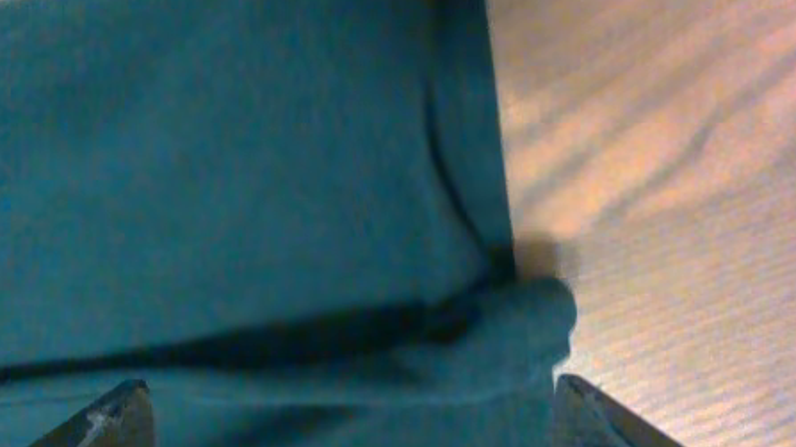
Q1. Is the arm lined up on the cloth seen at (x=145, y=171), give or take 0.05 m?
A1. No.

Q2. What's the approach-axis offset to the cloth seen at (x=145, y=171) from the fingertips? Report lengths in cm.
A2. 16.4 cm.

